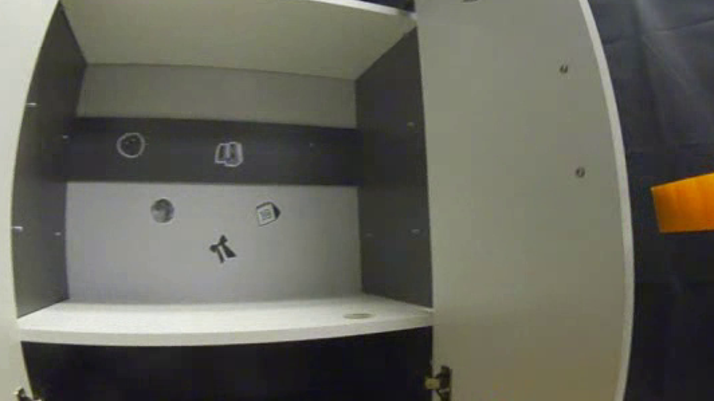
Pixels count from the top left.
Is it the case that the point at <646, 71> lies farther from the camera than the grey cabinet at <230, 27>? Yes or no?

Yes

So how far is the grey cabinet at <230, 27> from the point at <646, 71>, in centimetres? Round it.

110 centimetres

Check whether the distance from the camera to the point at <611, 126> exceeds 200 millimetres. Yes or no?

Yes

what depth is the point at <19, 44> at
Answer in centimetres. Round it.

30 centimetres

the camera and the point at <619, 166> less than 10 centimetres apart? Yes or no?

No

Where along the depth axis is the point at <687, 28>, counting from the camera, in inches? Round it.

33 inches

